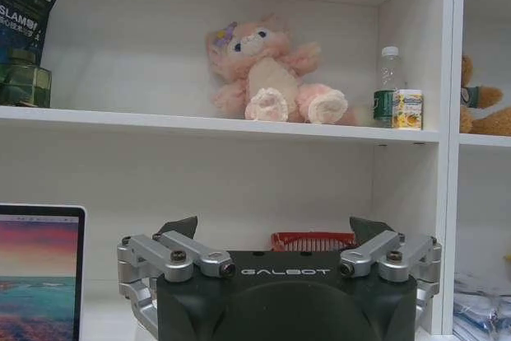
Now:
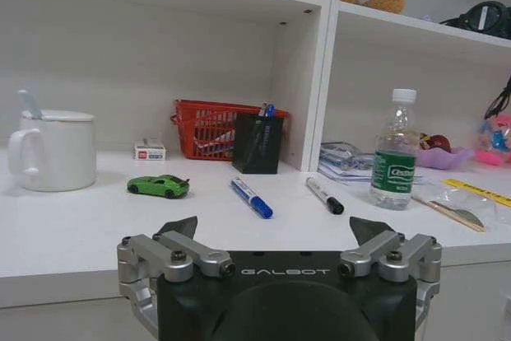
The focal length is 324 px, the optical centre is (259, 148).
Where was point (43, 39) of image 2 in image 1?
[146, 183]
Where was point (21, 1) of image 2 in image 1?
[131, 150]
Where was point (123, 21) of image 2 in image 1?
[219, 157]
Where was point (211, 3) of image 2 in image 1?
[310, 140]
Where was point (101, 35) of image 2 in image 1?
[198, 174]
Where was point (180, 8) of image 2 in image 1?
[274, 141]
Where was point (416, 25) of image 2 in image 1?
out of view
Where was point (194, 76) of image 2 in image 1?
[289, 205]
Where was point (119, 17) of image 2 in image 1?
[215, 155]
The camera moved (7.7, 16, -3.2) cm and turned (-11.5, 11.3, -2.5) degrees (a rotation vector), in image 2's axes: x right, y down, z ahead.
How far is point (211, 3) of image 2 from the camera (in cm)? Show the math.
Same point in image 1: (310, 140)
Lens distortion: small
With the camera's turn undone = (310, 140) rotated by (11.5, -11.3, 2.5) degrees = (248, 75)
Shift in y = 75 − 3 = 72 px
Pixels from centre = 75 − 148 = -73 px
Depth = (focal length × move down − pixels from centre × move ahead) / shift = (324 × 16 − (-73) × (-3.2)) / 72 = (5184 − 233.6) / 72 = 4950.4 / 72 = 68.8 cm
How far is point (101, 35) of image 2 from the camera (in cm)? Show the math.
Same point in image 1: (198, 174)
Lens distortion: small
With the camera's turn undone = (198, 174) rotated by (11.5, -11.3, 2.5) degrees = (128, 104)
Shift in y = 104 − 35 = 69 px
Pixels from centre = 104 − 148 = -44 px
Depth = (focal length × move down − pixels from centre × move ahead) / shift = (324 × 16 − (-44) × (-3.2)) / 69 = (5184 − 140.8) / 69 = 5043.2 / 69 = 73.1 cm
